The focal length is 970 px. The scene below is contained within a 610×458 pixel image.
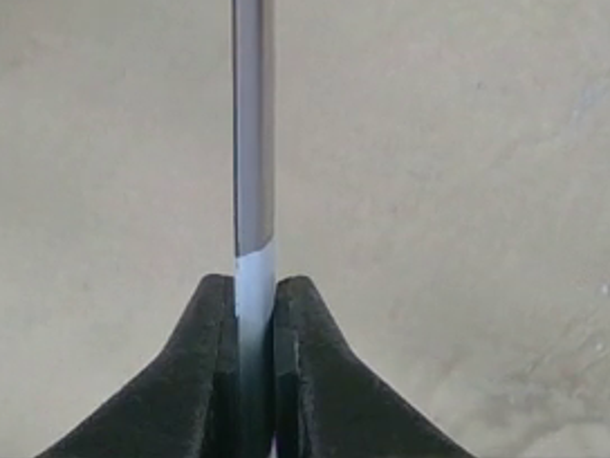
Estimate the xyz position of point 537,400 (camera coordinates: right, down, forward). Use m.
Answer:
(0.079, 0.058, 0.336)

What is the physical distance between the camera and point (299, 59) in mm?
322

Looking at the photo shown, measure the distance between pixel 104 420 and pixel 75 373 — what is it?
24.4cm

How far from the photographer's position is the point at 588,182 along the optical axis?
33.2 centimetres

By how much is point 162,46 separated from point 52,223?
0.069 metres

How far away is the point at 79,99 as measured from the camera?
12.51 inches

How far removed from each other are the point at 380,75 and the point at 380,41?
11 millimetres

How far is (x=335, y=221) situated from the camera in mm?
327

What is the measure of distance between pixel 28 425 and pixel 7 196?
3.03 inches

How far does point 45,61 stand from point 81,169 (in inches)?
1.48

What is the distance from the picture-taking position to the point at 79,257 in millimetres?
322

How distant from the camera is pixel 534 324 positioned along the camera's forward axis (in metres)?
0.334

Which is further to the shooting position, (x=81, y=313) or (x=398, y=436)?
(x=81, y=313)

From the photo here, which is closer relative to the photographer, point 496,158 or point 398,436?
point 398,436

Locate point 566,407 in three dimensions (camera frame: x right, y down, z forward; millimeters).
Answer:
(89, 61, 337)

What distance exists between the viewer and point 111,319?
0.324 meters

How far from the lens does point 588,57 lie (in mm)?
328

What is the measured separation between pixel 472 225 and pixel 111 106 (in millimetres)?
127

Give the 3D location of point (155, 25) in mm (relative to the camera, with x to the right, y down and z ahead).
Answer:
(-50, -67, 318)

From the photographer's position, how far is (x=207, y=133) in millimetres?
321
